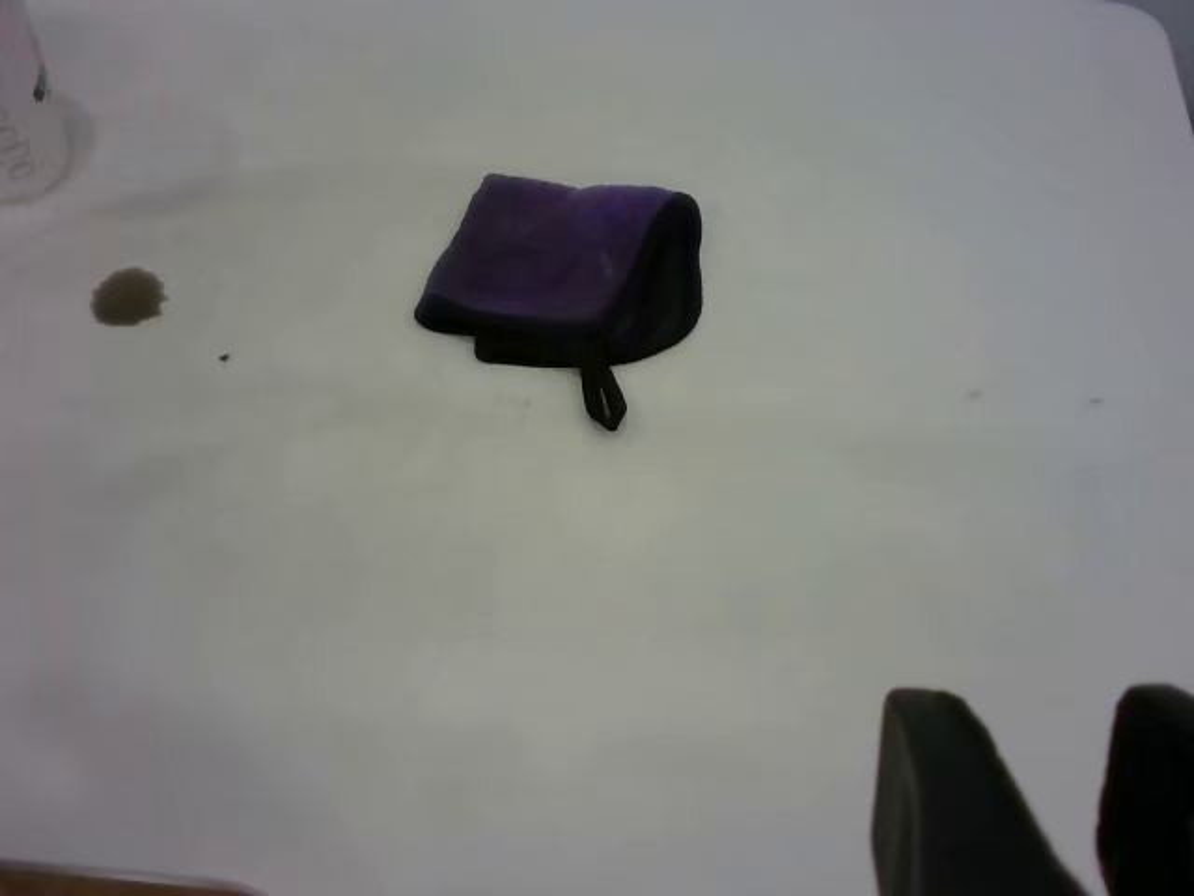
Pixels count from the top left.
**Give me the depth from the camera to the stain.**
23.0 inches

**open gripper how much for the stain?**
1.4 inches

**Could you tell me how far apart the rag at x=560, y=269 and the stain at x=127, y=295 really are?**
8.7 inches

